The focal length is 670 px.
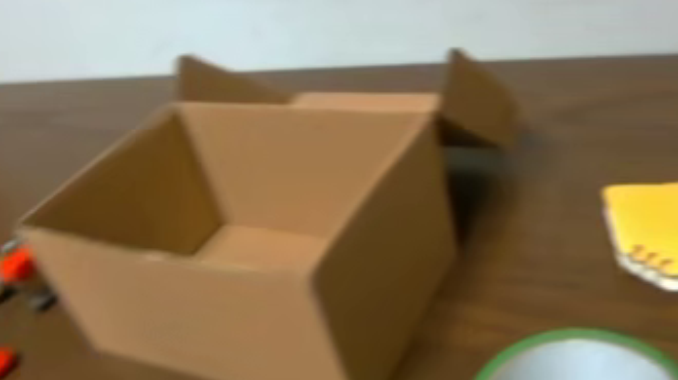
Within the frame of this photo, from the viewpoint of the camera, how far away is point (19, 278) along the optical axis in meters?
0.45

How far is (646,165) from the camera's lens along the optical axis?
43.0 cm

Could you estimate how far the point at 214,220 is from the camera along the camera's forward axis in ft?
1.60

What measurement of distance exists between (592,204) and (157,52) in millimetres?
551

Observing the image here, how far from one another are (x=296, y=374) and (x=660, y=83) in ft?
1.24

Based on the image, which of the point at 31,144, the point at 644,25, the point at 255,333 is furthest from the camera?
the point at 31,144

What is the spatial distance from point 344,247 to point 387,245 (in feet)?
0.13

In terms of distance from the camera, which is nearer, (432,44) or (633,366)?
(633,366)

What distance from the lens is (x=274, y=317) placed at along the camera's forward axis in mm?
294

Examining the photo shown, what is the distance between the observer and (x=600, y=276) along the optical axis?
0.36 metres

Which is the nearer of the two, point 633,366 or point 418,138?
point 633,366

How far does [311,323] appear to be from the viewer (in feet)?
0.93

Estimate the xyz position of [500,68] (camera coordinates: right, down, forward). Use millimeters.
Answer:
(146, -108, 598)

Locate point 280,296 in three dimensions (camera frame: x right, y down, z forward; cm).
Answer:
(-2.4, 4.5, 28.0)

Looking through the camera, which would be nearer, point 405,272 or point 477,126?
point 405,272

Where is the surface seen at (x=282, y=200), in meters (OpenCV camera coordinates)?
(-0.037, 0.008, 0.455)

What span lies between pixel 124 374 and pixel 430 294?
7.24 inches

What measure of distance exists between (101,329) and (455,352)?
0.20 meters

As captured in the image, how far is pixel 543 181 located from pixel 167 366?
0.874 feet

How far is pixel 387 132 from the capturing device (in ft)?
1.23

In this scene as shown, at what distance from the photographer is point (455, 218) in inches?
17.18

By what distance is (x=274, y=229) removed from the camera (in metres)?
0.48

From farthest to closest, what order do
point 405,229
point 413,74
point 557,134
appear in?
1. point 413,74
2. point 557,134
3. point 405,229
